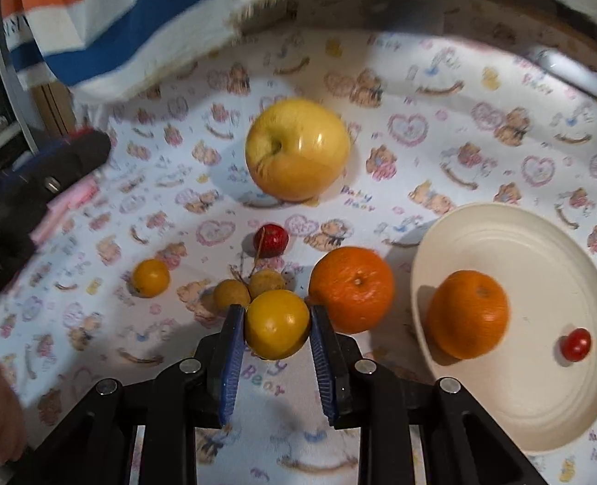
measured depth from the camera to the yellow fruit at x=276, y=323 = 109 mm
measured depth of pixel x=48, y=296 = 196 mm
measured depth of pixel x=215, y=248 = 226 mm
